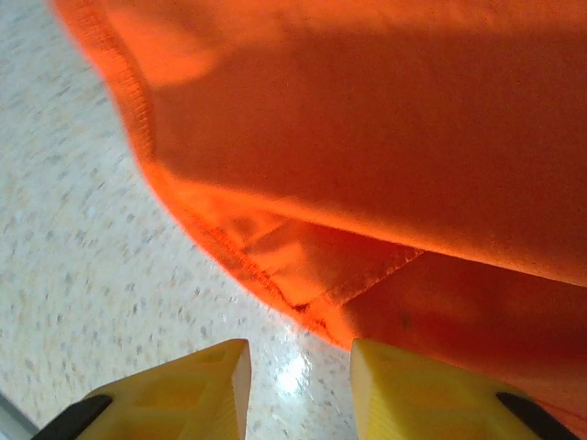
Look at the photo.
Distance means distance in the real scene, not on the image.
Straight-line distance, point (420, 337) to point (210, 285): 0.095 m.
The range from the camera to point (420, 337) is 0.138 m.
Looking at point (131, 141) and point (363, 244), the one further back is point (131, 141).
